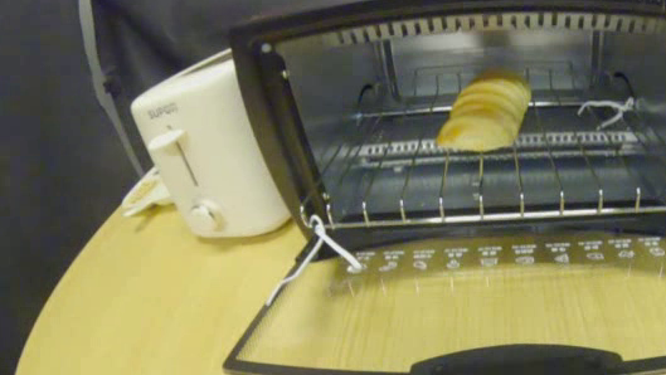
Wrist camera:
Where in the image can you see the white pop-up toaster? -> (207, 151)
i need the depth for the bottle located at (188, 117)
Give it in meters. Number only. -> Not visible.
